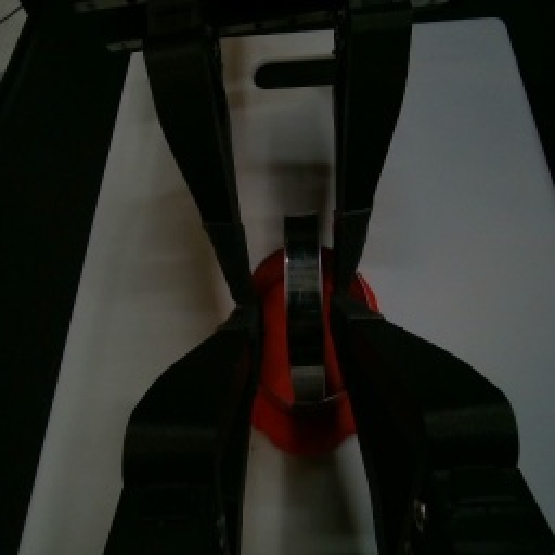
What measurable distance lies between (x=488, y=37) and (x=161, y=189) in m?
0.23

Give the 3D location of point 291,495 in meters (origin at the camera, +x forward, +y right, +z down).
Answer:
(0.151, 0.007, 0.073)

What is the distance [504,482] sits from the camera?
2.69 inches

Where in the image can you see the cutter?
(306, 326)

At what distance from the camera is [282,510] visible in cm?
14.9

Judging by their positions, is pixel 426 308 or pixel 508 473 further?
pixel 426 308

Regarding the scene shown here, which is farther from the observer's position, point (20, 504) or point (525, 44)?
point (525, 44)

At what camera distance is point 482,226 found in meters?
0.18

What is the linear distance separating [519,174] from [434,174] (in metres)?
0.05

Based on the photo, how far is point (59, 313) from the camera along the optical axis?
0.18 meters

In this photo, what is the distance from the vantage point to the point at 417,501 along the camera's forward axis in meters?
0.08

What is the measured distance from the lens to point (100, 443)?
16.3cm

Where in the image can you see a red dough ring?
(269,402)

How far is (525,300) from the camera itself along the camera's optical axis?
0.16 m

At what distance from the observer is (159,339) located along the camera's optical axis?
0.589ft

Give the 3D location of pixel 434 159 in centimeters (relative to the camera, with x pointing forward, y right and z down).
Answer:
(19.5, 9.2, -5.1)

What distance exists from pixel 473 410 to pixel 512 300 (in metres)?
0.12

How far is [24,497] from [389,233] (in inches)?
8.02
